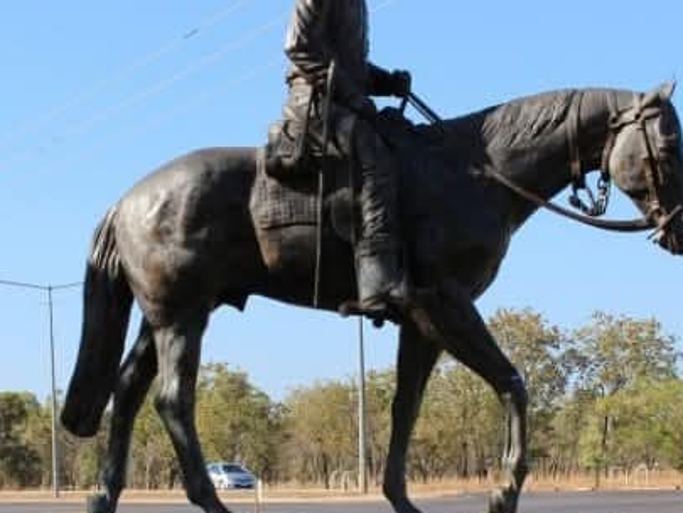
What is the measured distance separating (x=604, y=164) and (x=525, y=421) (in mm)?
1280

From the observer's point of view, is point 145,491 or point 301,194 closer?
point 301,194

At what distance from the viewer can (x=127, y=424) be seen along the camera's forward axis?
847 cm

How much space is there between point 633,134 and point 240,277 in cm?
205

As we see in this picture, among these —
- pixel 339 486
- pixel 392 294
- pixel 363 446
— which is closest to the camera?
pixel 392 294

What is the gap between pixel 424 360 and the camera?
8050 mm

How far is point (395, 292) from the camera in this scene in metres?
7.46

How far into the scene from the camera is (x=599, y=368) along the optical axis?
6443cm

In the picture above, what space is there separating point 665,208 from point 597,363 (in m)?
57.8

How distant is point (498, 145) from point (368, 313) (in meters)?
1.03

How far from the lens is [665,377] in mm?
63514

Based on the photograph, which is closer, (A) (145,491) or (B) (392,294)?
(B) (392,294)

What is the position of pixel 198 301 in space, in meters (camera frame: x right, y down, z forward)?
(-0.71, 0.22, 8.08)

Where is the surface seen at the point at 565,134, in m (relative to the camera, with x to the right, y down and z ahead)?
(1.06, -0.57, 7.73)

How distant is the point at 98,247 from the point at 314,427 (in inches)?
2474

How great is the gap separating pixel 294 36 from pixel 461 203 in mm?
1129

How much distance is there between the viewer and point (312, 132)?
769 cm

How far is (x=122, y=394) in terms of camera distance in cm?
844

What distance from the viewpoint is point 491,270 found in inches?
308

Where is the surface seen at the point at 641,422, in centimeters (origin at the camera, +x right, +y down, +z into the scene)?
(1076, 594, 5827)

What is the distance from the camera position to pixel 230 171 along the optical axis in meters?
8.08

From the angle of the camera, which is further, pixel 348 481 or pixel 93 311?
pixel 348 481

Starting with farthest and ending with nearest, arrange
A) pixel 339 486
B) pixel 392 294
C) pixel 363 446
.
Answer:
pixel 339 486 > pixel 363 446 > pixel 392 294
